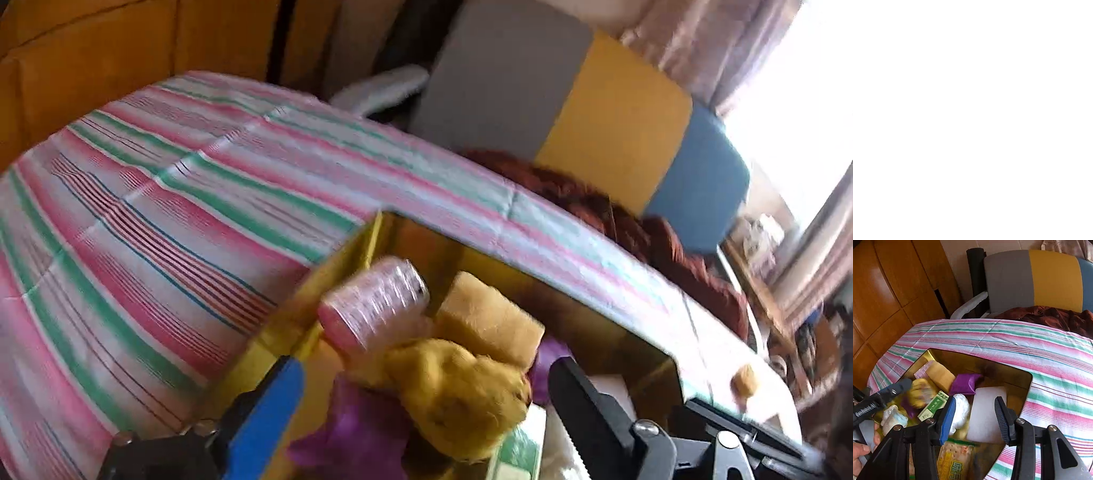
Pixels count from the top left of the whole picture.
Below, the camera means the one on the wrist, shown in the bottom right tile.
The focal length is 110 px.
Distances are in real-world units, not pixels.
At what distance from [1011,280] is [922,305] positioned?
0.774 meters

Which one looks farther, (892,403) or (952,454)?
(892,403)

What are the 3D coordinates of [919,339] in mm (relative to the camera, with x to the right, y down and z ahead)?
(-258, -104, 502)

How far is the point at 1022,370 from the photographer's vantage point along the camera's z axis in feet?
0.541

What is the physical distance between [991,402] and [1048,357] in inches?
6.74

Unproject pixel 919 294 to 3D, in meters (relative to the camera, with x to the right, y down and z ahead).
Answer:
(-0.476, -0.595, 0.801)

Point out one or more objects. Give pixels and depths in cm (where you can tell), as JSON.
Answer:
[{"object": "green-and-white packet", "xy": [933, 406], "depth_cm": 18.3}, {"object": "cracker packet", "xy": [955, 461], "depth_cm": 11.2}, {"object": "purple sachet", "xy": [966, 384], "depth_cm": 20.6}, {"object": "white foam block", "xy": [986, 415], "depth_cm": 15.9}, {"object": "tan sponge", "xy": [940, 375], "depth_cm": 20.6}, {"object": "dark red garment", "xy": [1069, 319]}]

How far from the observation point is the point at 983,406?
0.172 metres

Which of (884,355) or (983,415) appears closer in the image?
(983,415)

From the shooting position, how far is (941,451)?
5.04 inches

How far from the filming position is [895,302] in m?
0.642

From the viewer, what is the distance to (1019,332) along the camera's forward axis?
0.313 meters

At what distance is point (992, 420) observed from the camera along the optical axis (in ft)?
0.496

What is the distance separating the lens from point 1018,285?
64.6 centimetres

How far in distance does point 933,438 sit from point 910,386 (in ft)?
0.395

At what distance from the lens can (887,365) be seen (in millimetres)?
444

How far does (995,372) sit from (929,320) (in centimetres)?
97.8

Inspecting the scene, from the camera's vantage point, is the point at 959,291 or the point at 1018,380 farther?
the point at 959,291
